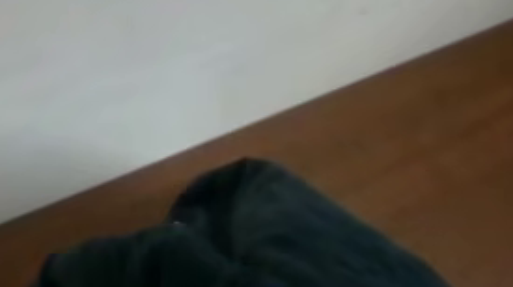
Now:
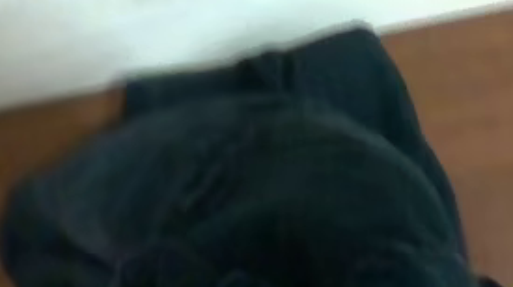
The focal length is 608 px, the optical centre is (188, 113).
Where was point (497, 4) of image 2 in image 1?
[245, 123]
